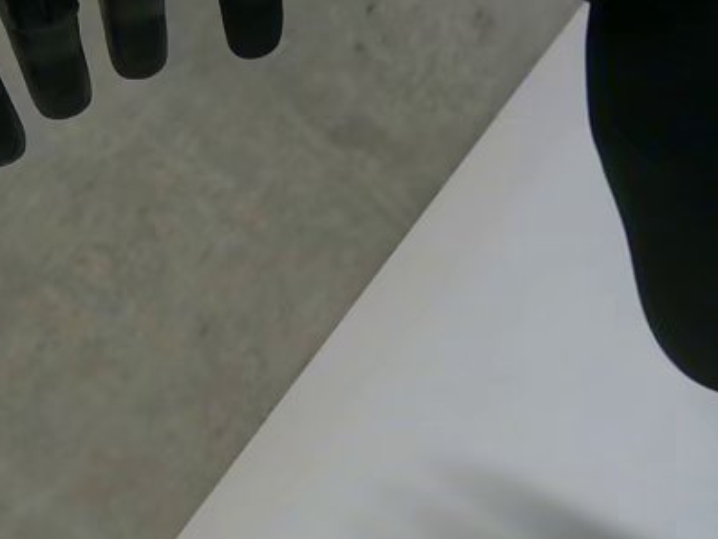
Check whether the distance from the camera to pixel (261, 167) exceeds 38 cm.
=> Yep
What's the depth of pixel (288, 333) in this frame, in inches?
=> 27 in
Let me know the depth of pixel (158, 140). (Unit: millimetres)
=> 636 mm
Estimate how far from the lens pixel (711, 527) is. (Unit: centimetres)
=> 25 cm
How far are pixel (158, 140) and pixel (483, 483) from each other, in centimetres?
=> 44 cm
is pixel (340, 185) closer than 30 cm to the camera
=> Nope
